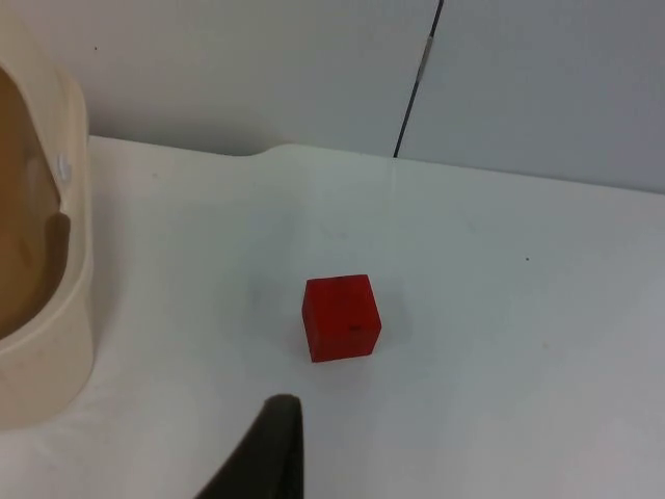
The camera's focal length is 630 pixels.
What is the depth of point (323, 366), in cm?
50.7
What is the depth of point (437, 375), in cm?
51.5
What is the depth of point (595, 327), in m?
0.564
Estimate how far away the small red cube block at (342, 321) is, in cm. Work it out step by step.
Physical span ≈ 6.6 cm
Endpoints: (336, 276), (347, 357)
Span in the image = √((347 − 336)² + (357 − 276)²) = 82 px
Depth = focal length × physical span / span in the image = 630 × 6.6 / 82 = 50.7 cm
